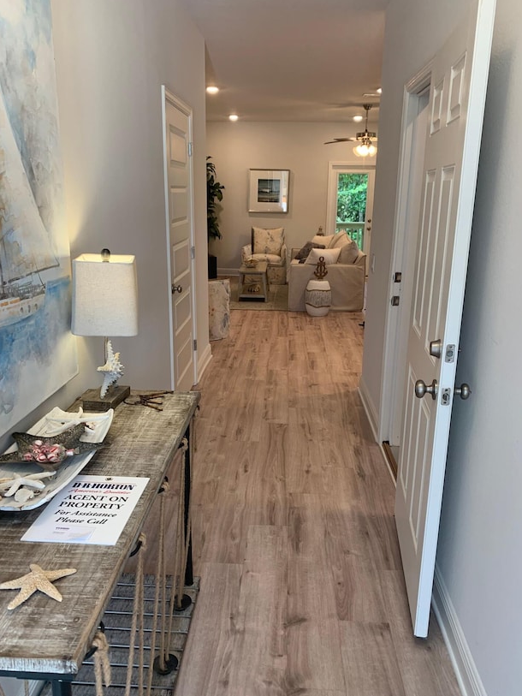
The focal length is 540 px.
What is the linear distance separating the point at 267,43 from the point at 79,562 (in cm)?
431

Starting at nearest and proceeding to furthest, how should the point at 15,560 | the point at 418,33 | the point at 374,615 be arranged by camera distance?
the point at 15,560 < the point at 374,615 < the point at 418,33

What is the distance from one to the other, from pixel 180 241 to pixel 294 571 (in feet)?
7.58

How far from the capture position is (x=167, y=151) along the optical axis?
3.13 metres

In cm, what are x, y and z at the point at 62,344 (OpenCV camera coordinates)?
(-64, -1, 173)

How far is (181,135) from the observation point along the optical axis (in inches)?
143

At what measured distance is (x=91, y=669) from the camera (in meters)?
1.70

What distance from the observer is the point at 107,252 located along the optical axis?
5.61ft

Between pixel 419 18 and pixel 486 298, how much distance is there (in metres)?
1.71

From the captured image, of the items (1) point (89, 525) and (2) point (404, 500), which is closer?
(1) point (89, 525)

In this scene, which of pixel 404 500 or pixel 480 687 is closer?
pixel 480 687

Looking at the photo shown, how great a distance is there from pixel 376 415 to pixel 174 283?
1.55m

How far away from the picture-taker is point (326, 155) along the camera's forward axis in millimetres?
9316

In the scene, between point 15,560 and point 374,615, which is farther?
point 374,615

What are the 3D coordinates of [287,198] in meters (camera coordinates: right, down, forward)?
(0.47, -2.64, 9.47)

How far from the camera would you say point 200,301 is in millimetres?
4530

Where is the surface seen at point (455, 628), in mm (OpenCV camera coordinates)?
(632, 911, 1747)

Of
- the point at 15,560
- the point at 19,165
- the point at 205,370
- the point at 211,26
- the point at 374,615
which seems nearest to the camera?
the point at 15,560

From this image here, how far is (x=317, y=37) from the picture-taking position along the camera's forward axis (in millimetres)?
4103

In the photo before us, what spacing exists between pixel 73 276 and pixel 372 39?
3.58 meters

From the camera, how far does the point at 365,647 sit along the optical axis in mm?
1806

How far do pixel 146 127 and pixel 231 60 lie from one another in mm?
2581

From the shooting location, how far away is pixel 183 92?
3.59m
